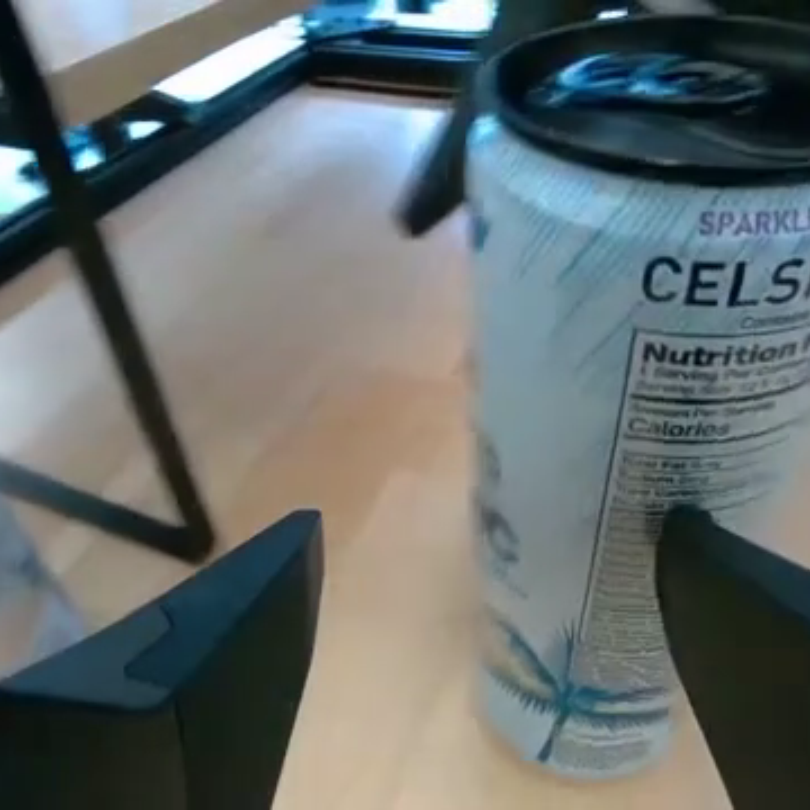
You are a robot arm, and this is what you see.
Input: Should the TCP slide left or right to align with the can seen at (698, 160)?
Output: right
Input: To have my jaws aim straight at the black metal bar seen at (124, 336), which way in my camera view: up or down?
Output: up
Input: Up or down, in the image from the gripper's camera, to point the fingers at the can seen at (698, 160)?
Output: up
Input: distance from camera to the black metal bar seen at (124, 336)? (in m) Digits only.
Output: 0.169
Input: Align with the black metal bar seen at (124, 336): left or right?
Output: left
